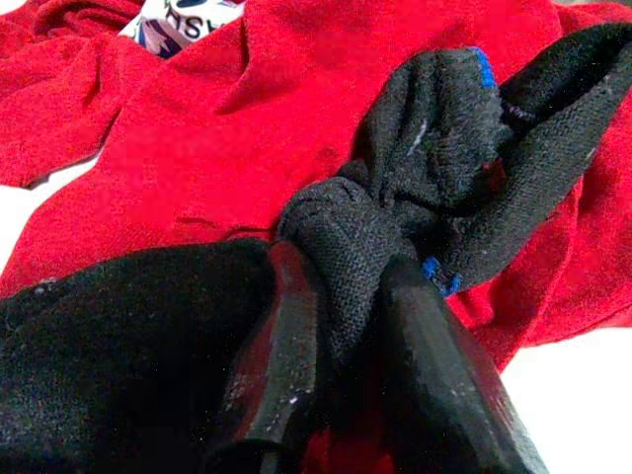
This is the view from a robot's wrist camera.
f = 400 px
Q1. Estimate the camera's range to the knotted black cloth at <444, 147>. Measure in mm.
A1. 99 mm

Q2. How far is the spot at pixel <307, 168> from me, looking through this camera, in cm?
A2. 12.5 cm

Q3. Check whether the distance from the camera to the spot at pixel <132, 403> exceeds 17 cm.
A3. no

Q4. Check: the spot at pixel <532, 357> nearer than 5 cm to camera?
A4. no

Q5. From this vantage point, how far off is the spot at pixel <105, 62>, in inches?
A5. 7.2 in

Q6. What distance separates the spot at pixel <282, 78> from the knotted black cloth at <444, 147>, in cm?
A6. 5.9 cm

